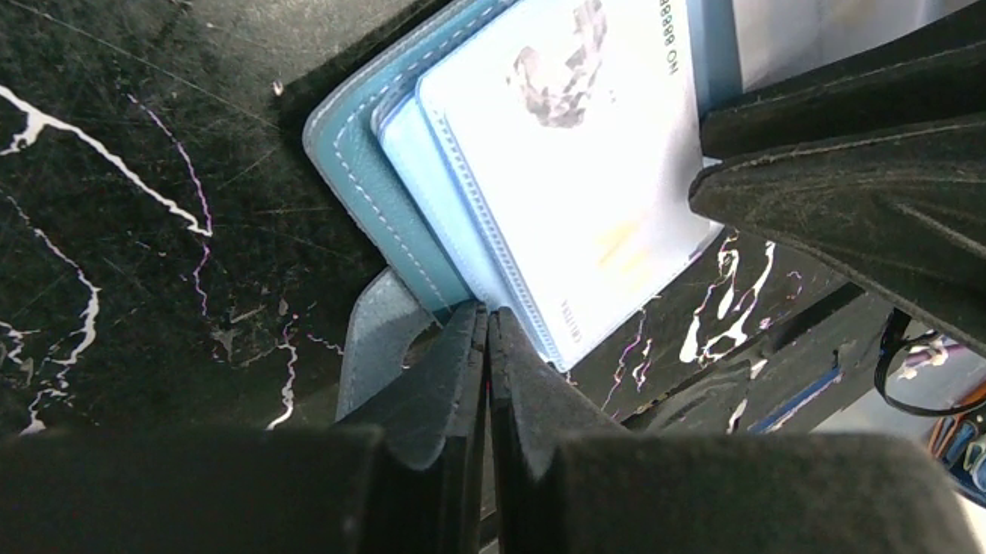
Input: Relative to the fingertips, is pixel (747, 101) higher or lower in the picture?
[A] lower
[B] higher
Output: [B]
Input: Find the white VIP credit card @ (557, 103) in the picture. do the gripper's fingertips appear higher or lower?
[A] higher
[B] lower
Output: [B]
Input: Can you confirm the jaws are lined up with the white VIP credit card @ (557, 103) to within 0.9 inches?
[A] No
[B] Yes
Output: [A]
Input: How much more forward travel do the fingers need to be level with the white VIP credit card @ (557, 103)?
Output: 0.5 inches
